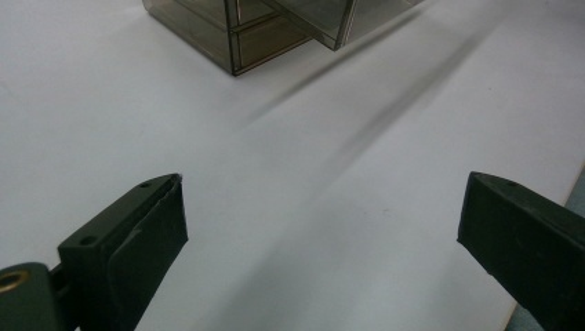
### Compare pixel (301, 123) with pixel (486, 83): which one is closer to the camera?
pixel (301, 123)

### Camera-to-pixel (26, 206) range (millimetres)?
158 millimeters

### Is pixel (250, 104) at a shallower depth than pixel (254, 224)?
no

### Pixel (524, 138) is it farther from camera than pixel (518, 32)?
no

